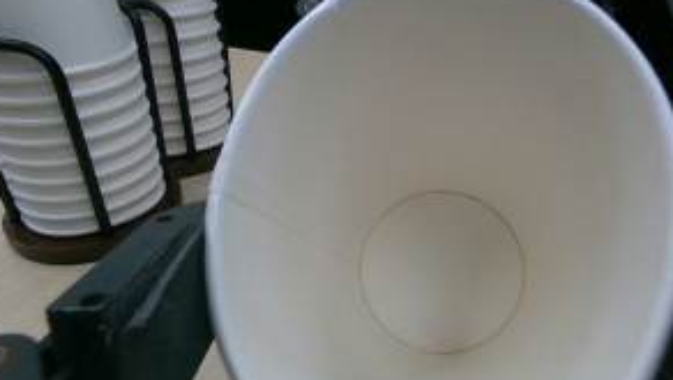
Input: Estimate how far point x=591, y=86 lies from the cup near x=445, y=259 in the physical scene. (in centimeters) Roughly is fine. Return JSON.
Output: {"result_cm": 6}
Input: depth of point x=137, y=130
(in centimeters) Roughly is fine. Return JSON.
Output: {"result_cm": 28}
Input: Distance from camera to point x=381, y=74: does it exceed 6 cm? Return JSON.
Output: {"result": true}
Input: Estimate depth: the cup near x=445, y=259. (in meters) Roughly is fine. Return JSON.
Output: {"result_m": 0.13}
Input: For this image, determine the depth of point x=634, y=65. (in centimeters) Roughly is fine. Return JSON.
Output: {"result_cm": 7}
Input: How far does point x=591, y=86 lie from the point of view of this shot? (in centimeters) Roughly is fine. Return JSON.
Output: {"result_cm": 8}
